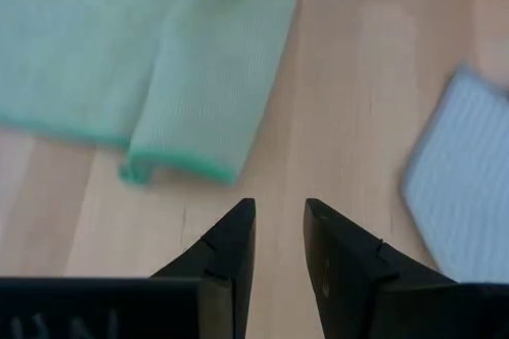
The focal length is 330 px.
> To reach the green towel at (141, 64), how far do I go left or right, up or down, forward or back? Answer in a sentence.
The green towel at (141, 64) is 0.095 m to the left, 0.037 m up and 0.169 m forward.
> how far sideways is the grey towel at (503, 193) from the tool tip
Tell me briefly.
Best guess: 0.160 m to the right.
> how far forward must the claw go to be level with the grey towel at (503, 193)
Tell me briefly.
0.103 m forward.
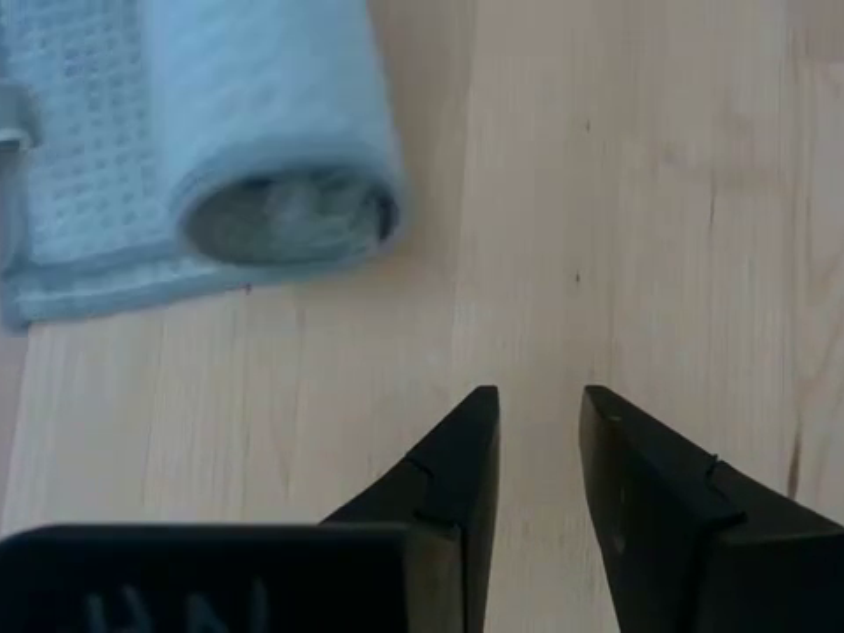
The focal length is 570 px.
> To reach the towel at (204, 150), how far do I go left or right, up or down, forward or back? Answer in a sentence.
The towel is 0.075 m to the left, 0.048 m up and 0.041 m forward.
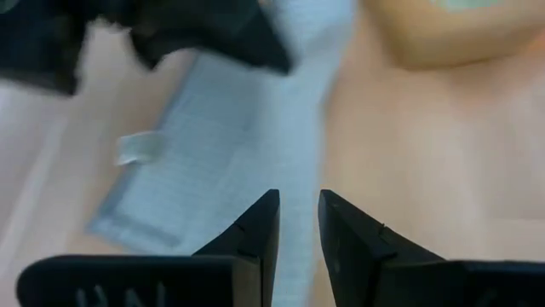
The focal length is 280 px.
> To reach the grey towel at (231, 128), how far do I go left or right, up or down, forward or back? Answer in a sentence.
The grey towel at (231, 128) is 0.045 m to the left, 0.002 m up and 0.114 m forward.
